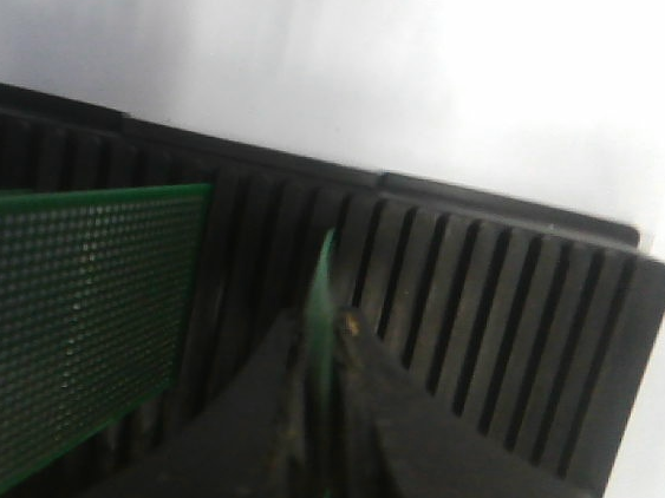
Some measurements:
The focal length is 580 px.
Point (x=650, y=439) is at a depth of 21.9 cm.
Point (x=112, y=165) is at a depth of 15.8 cm.
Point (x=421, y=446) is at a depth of 7.0 cm.
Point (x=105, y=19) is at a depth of 18.5 cm.
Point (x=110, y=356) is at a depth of 13.8 cm.
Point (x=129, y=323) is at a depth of 14.1 cm.
